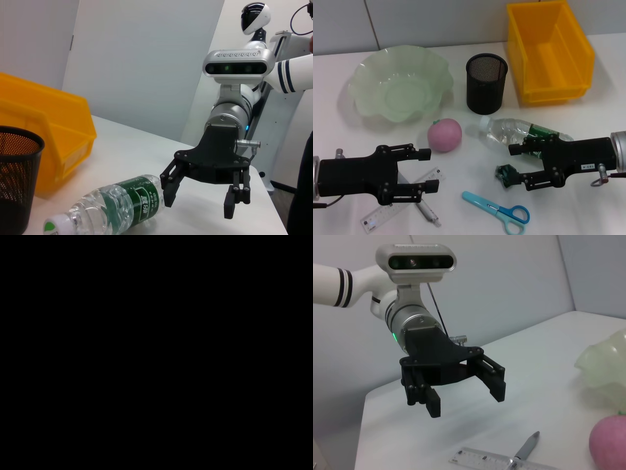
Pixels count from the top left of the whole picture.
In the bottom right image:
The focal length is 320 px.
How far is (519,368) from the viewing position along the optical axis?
0.638 meters

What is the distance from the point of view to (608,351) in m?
0.482

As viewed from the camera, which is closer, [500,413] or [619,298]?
[500,413]

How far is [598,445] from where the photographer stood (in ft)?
0.996

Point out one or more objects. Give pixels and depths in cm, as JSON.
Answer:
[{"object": "ruler", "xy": [504, 462], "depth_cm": 38.7}]

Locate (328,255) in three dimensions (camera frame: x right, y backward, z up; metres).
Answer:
(-0.311, -0.727, 0.213)

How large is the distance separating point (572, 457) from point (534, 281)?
587 mm

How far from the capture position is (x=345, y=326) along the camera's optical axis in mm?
768

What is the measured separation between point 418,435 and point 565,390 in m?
0.244

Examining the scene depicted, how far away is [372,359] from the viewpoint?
0.800m

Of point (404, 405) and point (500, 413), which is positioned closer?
point (500, 413)

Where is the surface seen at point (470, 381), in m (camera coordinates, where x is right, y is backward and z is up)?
(0.003, -0.652, -0.060)

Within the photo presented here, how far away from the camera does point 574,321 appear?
797 mm

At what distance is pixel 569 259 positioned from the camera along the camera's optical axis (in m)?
0.823

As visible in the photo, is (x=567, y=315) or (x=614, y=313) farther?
(x=567, y=315)

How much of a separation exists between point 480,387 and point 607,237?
41.0 cm

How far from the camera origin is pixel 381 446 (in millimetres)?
522

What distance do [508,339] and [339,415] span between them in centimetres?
46.6
